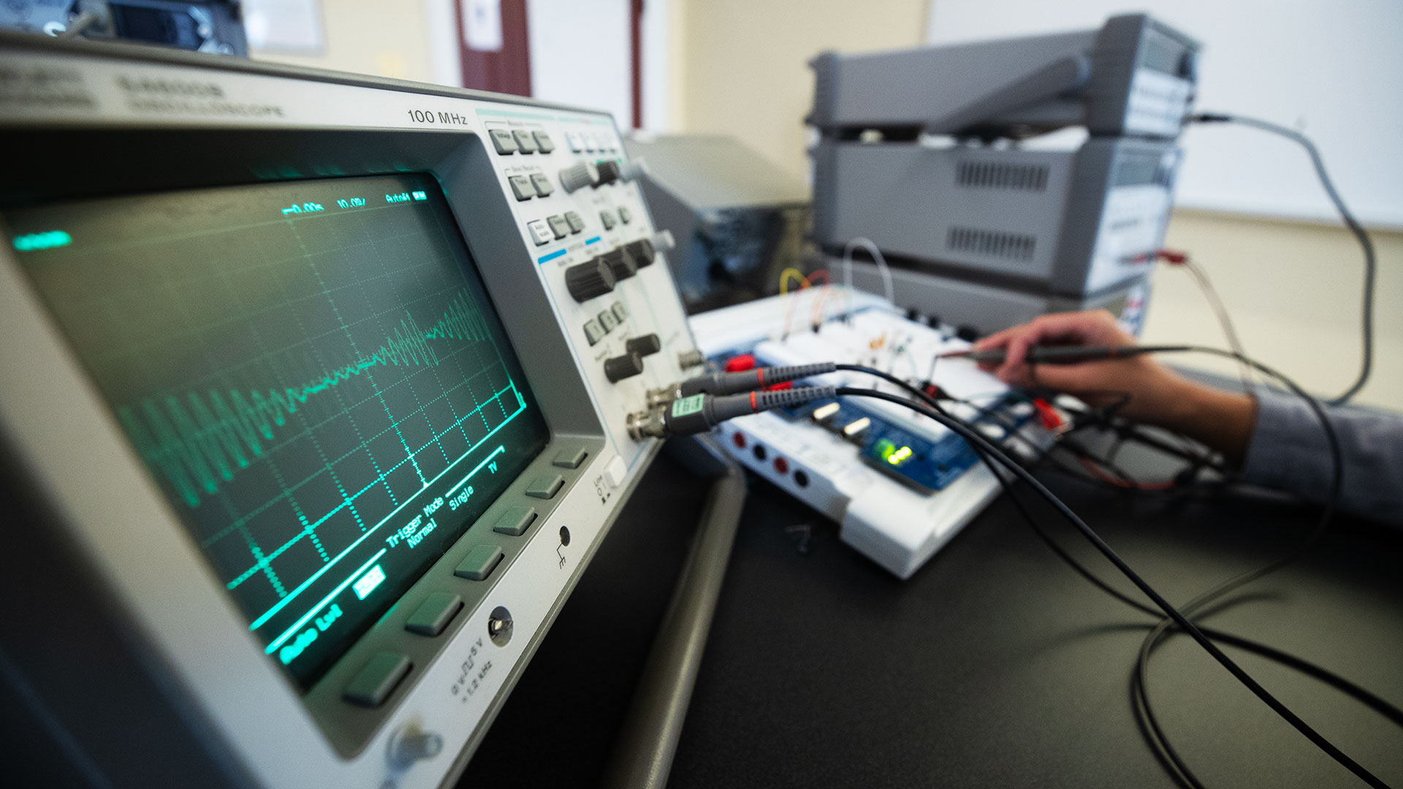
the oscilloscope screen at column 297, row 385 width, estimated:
120 mm
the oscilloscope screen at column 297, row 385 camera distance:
178 mm
